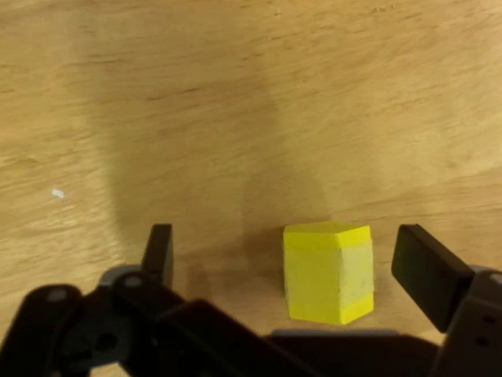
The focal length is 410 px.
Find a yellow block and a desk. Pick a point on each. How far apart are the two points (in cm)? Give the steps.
Yellow block: pixel (328, 274), depth ≈ 18.0 cm
Desk: pixel (189, 84), depth ≈ 20.0 cm
Difference in the image plane ≈ 10.8 cm
Depth difference = 20.0 − 18.0 = 2.0 cm
Distance = √(difference in the image plane² + depth difference²) = √(10.8² + 2.0²) = 11.0 cm
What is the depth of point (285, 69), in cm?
20.4
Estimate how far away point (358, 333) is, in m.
0.097
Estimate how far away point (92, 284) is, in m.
0.204
